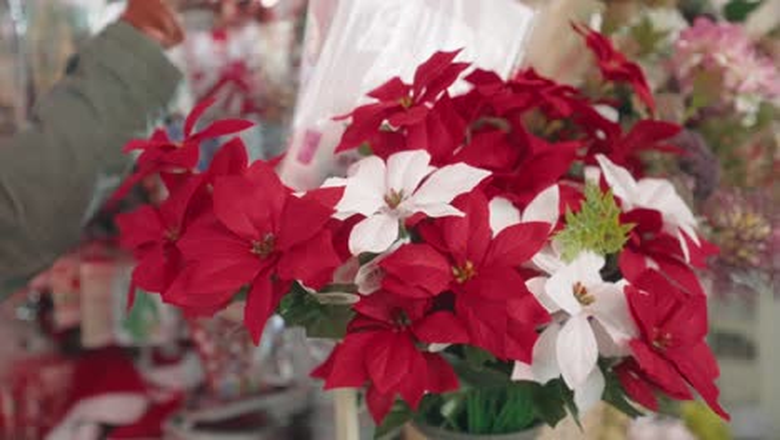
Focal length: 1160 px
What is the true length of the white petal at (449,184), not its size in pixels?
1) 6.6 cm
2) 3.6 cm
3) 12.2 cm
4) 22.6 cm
1) 6.6 cm

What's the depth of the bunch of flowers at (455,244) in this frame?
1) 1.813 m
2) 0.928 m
2) 0.928 m

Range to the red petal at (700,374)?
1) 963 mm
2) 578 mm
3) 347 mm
1) 963 mm

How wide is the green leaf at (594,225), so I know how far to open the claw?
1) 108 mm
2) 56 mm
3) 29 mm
2) 56 mm

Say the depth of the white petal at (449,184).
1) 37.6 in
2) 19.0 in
1) 37.6 in

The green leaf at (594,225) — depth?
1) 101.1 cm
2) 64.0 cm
1) 101.1 cm

